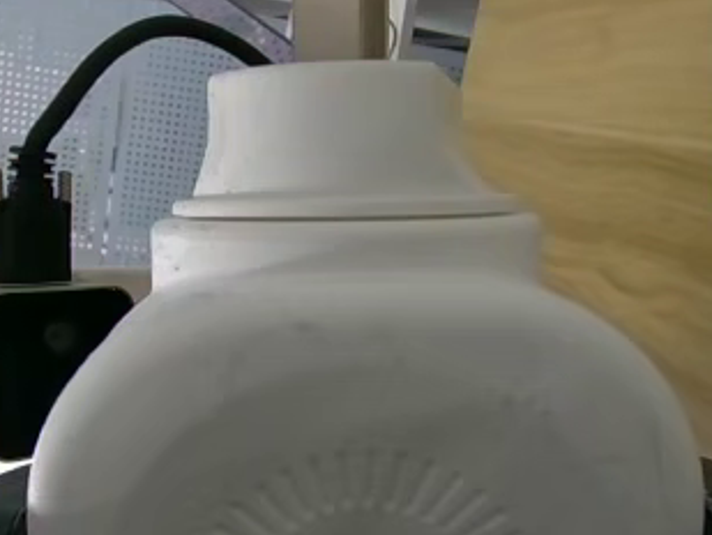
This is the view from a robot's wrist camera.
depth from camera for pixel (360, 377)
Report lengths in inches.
It's about 2.7 in away.
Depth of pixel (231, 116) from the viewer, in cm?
Roughly 8.3 cm from the viewpoint.
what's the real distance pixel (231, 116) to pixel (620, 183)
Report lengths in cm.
Close to 44.1 cm.
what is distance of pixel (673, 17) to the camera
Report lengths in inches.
18.7 in, roughly.
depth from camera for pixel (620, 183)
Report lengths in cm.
I'd estimate 49.8 cm.
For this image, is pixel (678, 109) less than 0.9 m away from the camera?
yes
